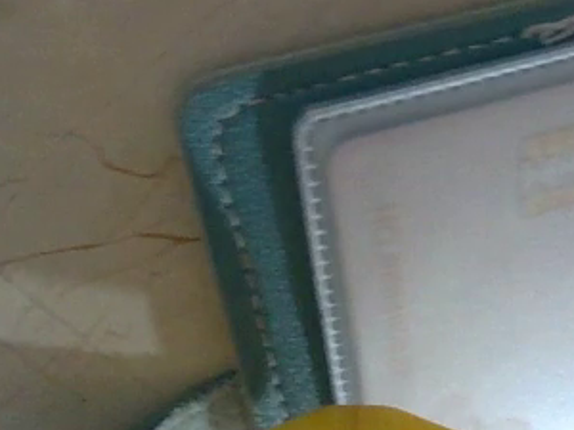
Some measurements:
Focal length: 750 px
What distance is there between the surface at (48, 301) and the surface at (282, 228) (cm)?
2.7 centimeters.

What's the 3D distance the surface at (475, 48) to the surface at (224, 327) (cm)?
4.6 centimeters.

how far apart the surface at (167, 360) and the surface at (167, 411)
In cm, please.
0.8 centimeters.

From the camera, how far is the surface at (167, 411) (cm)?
10.0 centimeters.

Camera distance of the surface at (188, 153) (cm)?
8.1 centimeters.

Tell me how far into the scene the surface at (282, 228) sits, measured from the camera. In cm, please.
8.6 centimeters.

